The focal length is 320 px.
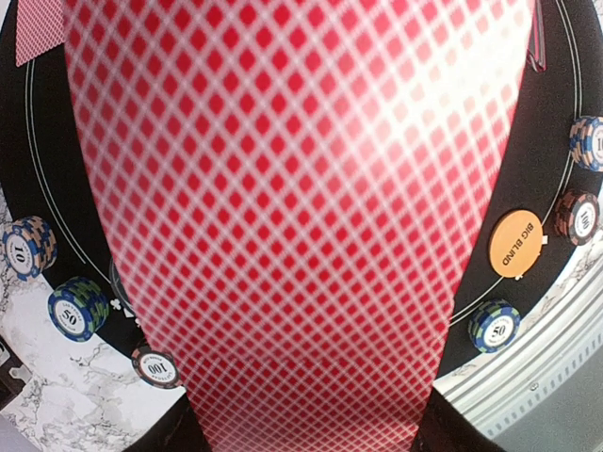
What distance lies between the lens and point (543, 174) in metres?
0.18

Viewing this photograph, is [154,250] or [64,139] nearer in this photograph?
[154,250]

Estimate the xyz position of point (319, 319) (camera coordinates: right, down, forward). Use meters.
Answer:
(0.002, 0.017, 0.060)

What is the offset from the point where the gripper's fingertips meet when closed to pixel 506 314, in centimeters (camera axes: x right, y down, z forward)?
(14.0, 0.5, 9.8)

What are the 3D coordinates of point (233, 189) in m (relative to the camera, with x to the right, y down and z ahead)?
(-0.012, -0.007, 0.049)

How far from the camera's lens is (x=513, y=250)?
18.7cm

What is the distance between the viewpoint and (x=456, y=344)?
0.692ft

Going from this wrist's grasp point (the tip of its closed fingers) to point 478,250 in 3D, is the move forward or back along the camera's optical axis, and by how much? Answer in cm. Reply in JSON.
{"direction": "forward", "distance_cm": 9.7}

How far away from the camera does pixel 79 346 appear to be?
7.99 inches

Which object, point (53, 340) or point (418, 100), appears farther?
point (53, 340)

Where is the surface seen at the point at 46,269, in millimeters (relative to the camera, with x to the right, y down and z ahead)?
(-194, 28, 181)

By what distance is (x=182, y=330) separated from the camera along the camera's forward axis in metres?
0.06

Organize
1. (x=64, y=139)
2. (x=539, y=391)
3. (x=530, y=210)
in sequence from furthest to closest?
(x=539, y=391) > (x=530, y=210) > (x=64, y=139)

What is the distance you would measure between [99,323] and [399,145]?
218 millimetres

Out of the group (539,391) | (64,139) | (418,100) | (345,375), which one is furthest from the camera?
(539,391)

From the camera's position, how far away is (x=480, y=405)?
0.24m

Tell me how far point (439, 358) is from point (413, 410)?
1.7 cm

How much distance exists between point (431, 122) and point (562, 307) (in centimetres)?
28.2

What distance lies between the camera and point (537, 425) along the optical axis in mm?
266

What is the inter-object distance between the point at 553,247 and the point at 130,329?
0.32 metres

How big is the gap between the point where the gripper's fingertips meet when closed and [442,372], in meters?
0.17

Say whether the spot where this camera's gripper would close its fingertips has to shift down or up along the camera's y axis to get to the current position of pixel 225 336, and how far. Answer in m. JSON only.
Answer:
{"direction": "up", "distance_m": 0.032}

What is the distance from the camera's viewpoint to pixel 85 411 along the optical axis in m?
0.23

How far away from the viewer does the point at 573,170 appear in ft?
0.58

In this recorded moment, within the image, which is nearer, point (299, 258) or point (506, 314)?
point (299, 258)

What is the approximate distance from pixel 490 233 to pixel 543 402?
0.807 ft

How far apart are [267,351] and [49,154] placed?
8.02 inches
